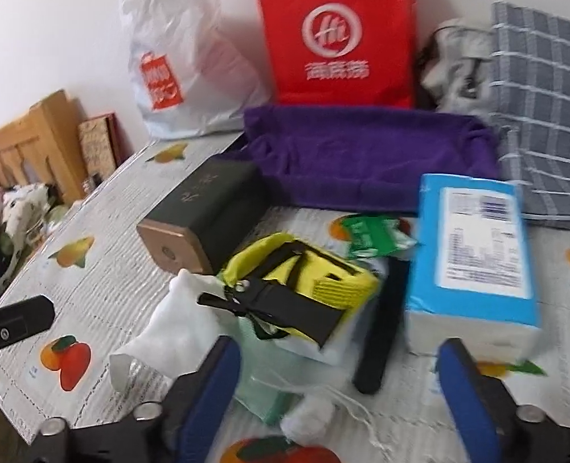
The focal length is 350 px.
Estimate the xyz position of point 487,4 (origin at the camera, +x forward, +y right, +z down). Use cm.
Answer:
(43.0, 32.0, -39.6)

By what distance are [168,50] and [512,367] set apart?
58.8cm

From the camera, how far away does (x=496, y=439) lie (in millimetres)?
59

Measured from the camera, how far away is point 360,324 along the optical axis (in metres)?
0.260

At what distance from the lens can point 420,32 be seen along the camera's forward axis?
0.510m

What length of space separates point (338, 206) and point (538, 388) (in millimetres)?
260

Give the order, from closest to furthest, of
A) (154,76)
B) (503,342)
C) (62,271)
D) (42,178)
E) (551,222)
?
1. (503,342)
2. (551,222)
3. (62,271)
4. (154,76)
5. (42,178)

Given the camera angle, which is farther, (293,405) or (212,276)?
(212,276)

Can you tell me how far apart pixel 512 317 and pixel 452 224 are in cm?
9.0

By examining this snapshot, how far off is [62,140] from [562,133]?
3.862ft

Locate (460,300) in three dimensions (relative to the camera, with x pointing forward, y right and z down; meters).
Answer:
(0.196, 0.109, 0.042)

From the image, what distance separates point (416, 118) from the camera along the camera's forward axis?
0.470 metres

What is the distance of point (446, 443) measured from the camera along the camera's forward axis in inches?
6.95

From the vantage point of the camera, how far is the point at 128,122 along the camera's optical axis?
88.7 centimetres

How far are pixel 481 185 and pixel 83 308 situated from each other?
425 millimetres

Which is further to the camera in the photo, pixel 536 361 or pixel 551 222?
pixel 551 222

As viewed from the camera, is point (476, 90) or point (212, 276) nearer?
point (212, 276)

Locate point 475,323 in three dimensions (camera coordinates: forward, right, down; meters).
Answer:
(0.188, 0.116, 0.056)

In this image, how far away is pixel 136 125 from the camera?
0.884m

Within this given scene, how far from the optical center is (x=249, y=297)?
0.235 metres

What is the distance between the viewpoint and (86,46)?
76.6 centimetres

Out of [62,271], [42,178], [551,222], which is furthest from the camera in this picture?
[42,178]

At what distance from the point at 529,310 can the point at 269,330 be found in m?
0.169
